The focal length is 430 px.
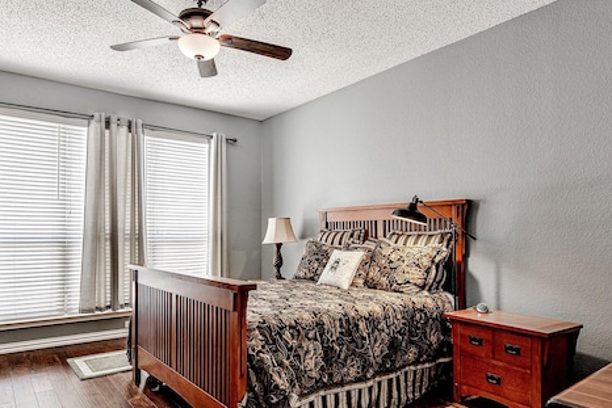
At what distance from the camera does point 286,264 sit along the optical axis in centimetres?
528

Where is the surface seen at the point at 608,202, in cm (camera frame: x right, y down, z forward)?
(179, 0, 271)

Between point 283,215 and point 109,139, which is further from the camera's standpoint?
point 283,215

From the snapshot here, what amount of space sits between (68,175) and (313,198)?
2.59 metres

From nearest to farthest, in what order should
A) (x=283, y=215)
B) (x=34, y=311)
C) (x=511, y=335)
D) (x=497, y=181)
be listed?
(x=511, y=335) < (x=497, y=181) < (x=34, y=311) < (x=283, y=215)

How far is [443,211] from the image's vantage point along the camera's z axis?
3535 mm

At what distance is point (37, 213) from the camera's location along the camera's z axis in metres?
4.03

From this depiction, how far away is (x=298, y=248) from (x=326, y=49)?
7.72 feet

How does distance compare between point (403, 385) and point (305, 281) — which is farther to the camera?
point (305, 281)

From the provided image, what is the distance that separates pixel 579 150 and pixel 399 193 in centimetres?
144

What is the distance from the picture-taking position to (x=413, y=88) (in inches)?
154

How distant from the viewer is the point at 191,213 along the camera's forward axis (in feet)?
16.6

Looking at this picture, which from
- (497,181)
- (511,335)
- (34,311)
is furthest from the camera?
(34,311)

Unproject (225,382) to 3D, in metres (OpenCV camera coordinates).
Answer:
(-0.39, 0.87, 2.02)

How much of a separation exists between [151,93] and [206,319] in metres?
3.23

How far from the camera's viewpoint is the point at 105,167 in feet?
14.3

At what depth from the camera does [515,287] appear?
10.2 feet

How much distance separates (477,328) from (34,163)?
13.4ft

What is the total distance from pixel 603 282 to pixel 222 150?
3.98 meters

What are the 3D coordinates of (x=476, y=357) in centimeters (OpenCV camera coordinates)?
(106, 97, 275)

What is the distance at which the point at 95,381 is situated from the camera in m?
3.10

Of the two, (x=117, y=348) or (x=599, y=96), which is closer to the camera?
(x=599, y=96)

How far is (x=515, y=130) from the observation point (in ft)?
10.5
